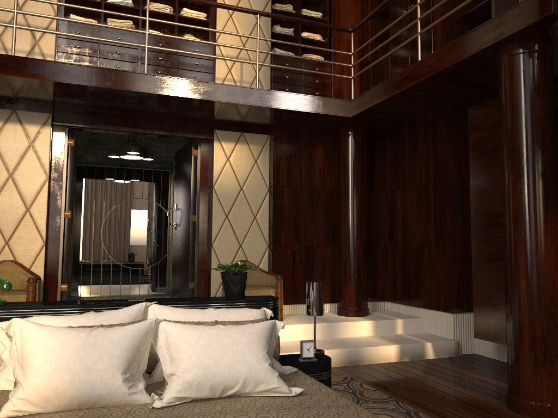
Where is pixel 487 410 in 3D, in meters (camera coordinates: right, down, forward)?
(1.23, 1.19, 2.84)

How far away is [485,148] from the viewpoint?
3.64 m

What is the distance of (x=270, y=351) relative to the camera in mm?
1977

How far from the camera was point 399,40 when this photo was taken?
4.97 metres

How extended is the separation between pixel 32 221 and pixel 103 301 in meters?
2.22

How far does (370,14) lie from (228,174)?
2028mm

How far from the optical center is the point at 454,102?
4.12 metres

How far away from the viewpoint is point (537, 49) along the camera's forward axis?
2886 millimetres

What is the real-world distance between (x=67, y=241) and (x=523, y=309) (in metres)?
3.79

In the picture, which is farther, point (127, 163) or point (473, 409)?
point (127, 163)

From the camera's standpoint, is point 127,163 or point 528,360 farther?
point 127,163

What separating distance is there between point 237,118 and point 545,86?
8.89 feet

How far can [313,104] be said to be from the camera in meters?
4.49

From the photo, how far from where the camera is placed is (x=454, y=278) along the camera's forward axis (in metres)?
4.41

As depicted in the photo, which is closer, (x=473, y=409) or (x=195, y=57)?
(x=473, y=409)

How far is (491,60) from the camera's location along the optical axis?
3213 mm

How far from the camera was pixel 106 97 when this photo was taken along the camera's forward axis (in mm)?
4073

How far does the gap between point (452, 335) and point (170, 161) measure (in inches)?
161

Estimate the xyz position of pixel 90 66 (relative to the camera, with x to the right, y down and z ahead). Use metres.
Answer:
(-1.49, -1.12, 3.80)

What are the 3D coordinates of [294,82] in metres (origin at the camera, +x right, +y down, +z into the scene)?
(0.17, -1.40, 5.33)

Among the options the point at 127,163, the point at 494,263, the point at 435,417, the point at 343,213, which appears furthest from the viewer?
the point at 127,163

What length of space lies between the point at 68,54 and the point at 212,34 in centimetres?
145

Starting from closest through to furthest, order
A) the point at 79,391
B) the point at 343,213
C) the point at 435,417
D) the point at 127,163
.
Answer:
the point at 79,391, the point at 435,417, the point at 343,213, the point at 127,163
